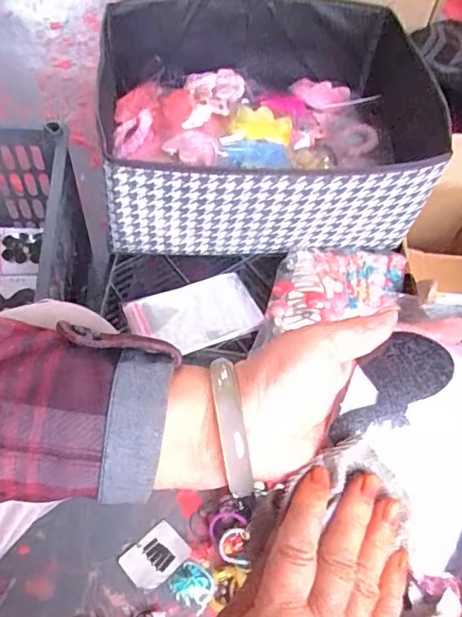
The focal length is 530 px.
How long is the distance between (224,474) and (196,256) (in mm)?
523

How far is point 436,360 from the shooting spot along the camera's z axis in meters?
0.305

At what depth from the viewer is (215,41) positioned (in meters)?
0.806

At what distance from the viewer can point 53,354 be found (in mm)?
274

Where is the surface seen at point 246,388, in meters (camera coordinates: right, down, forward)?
(0.008, 0.042, 0.274)

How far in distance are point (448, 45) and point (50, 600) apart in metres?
1.182

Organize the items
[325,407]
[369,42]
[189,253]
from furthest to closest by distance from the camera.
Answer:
[369,42] > [189,253] > [325,407]

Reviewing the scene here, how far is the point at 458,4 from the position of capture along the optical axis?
1502mm

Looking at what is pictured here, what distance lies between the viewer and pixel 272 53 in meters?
0.833

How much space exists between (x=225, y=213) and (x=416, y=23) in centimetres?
78.7

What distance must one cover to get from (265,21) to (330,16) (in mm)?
93

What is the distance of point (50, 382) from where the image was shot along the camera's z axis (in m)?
0.264

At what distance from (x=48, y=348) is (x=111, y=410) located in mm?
53

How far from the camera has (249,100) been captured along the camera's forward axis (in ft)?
2.663

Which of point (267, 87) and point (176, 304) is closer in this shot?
point (176, 304)

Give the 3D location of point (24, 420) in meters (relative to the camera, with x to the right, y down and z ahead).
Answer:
(-0.104, 0.057, 0.256)

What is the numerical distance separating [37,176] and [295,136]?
0.396 metres

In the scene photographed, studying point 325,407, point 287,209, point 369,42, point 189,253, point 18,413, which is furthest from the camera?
point 369,42

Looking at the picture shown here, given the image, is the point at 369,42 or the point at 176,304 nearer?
the point at 176,304

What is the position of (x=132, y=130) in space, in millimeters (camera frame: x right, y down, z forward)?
(-146, -255, 783)

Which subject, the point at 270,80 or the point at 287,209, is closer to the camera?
the point at 287,209

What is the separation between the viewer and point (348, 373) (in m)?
0.299

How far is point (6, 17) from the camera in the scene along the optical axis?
130.3 cm
